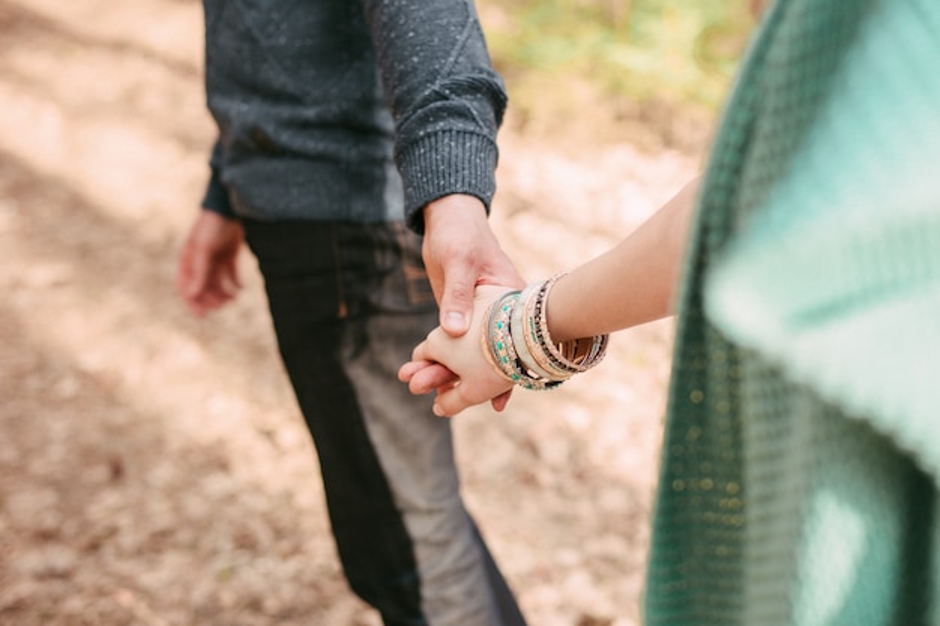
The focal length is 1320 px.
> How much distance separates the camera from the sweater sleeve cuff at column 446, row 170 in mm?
About 1036 mm
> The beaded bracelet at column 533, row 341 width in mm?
About 84 mm
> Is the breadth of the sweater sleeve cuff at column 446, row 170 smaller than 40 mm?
Nope
